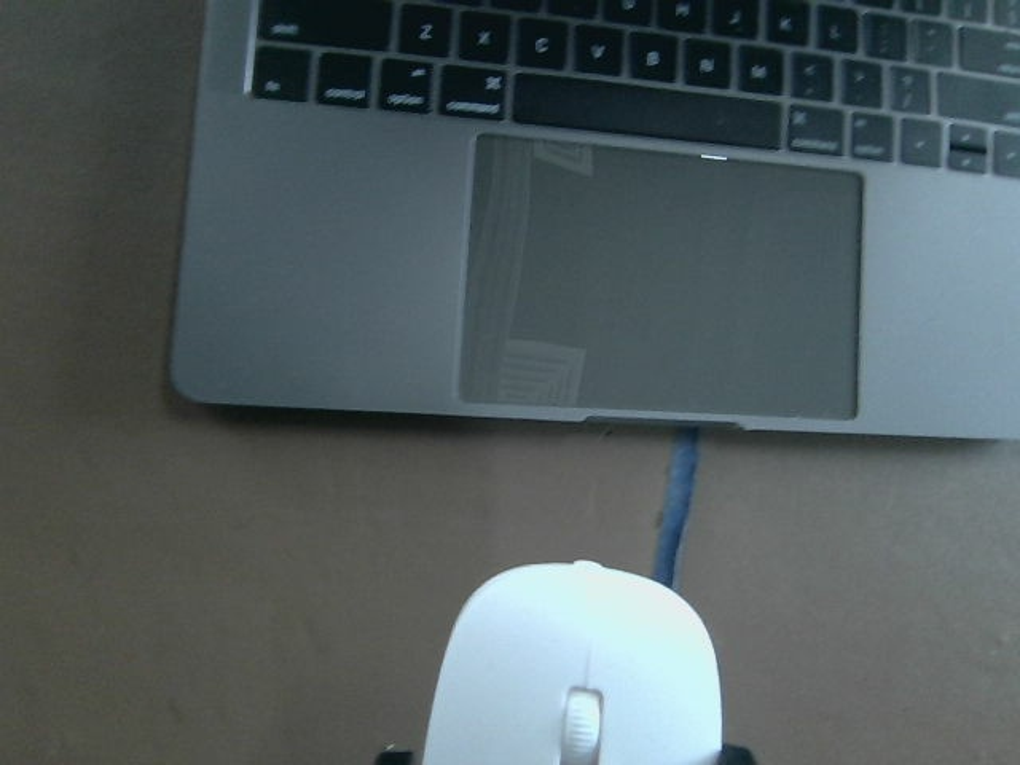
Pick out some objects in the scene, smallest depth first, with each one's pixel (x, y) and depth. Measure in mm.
1. blue strip: [684, 459], 252 mm
2. gray laptop: [745, 214], 255 mm

